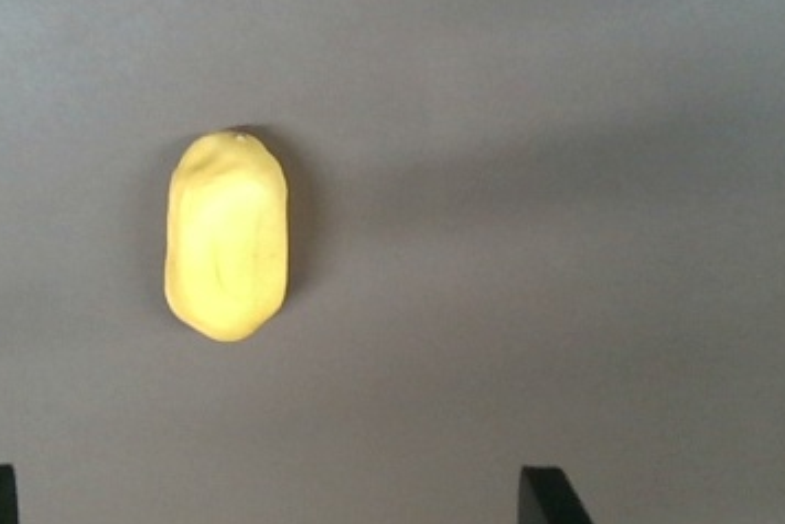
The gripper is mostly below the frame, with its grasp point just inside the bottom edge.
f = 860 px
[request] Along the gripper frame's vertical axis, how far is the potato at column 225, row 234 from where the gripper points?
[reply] 1.2 inches up
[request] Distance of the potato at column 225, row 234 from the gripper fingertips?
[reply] 7.6 inches
